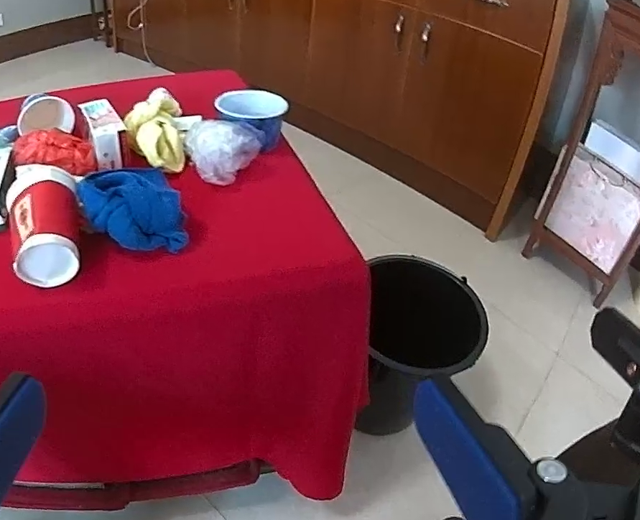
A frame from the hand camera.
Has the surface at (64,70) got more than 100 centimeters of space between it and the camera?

yes

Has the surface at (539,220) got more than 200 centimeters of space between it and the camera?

no

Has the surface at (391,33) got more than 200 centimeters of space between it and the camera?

no

